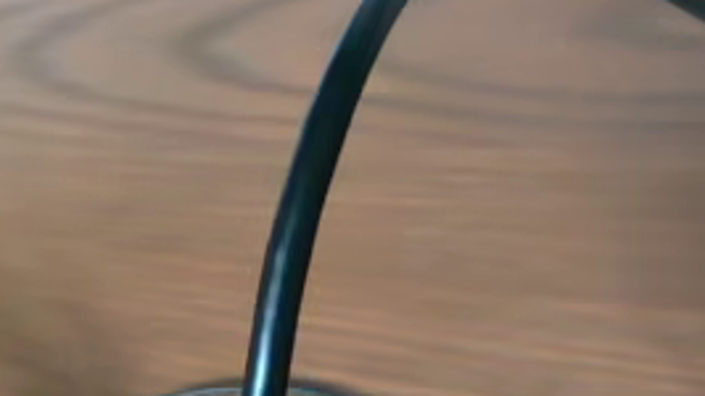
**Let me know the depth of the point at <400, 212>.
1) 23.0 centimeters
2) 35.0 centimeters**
2

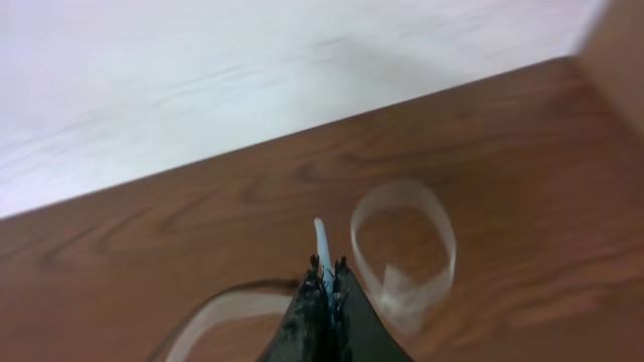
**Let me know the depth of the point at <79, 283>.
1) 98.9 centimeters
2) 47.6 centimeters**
2

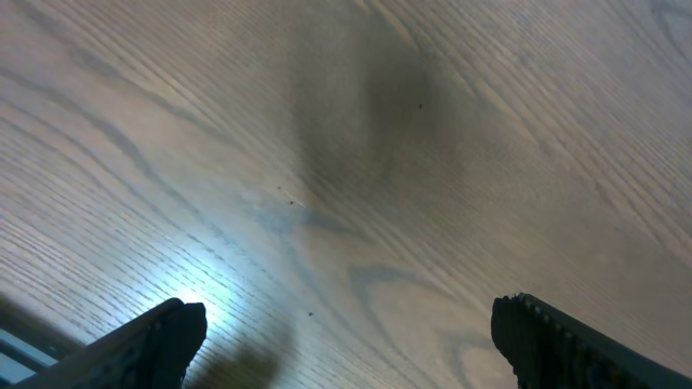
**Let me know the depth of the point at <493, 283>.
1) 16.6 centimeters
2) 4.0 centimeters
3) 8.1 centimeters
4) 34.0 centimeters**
4

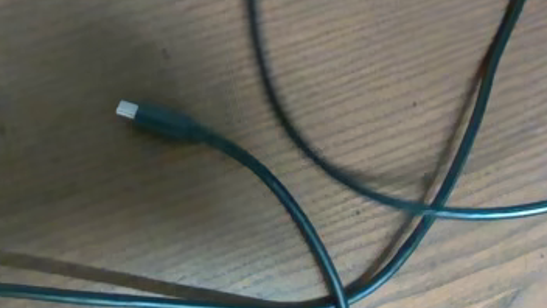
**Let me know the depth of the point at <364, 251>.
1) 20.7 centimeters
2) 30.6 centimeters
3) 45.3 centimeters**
1

